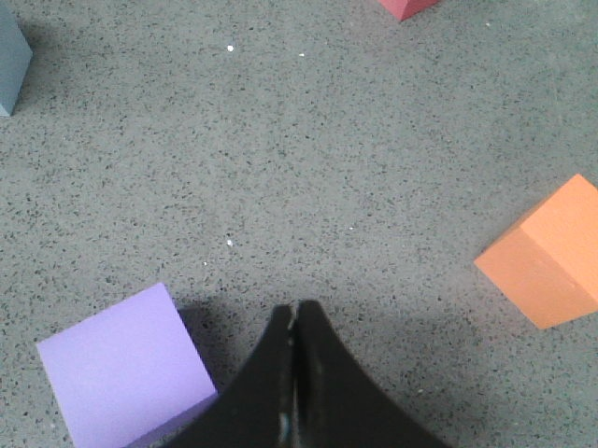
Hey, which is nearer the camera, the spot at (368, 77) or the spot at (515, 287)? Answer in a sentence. It's the spot at (515, 287).
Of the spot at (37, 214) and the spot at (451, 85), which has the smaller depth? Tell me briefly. Looks like the spot at (37, 214).
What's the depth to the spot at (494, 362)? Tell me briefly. Roughly 290 millimetres from the viewpoint.
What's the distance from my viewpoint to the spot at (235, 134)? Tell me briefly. Around 339 millimetres.
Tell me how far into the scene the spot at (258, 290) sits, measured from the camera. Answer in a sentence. It's roughly 292 millimetres from the lens.
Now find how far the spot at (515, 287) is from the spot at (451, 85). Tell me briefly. 177 millimetres or so.
